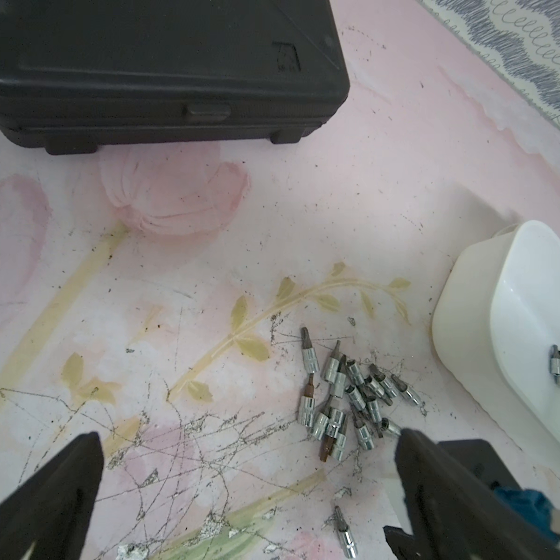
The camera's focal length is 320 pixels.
How much reach is still needed along the approach axis to get level with the black tool case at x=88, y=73? (in cm) Just the number.
12.1

Is the black tool case left or right of the gripper, and by how much? (in cm) Just the number. Use signs: + is right.
-8.0

Per the end effector's camera, does it need to go up or down to point at the black tool case?
up

